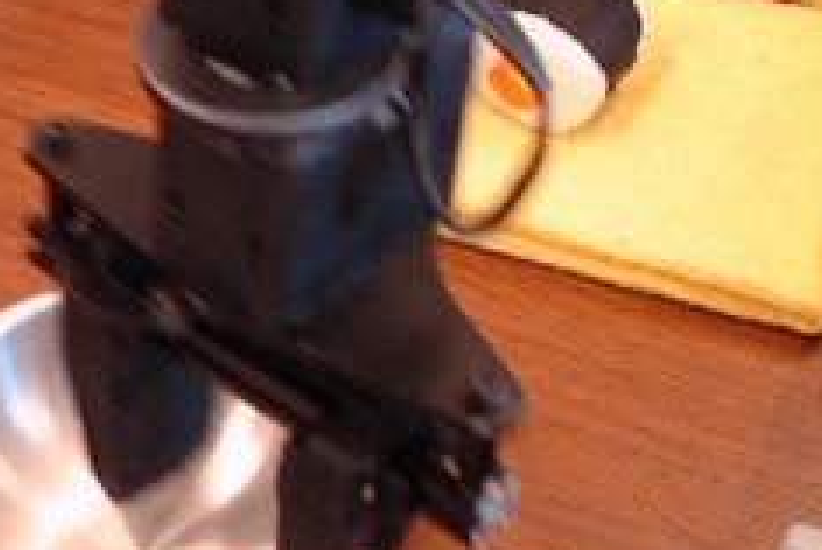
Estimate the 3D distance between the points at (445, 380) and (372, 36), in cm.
5.5
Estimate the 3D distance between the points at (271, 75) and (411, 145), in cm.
3.9
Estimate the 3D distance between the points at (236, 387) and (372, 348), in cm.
3.7
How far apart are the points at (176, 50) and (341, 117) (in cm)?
2.7
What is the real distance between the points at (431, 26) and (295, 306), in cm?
4.7
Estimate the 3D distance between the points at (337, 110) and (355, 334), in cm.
4.5
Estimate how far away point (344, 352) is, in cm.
32.9
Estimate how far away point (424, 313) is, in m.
0.335
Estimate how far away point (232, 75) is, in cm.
30.5
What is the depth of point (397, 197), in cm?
33.6
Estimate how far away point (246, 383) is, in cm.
35.7
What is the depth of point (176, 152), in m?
0.325
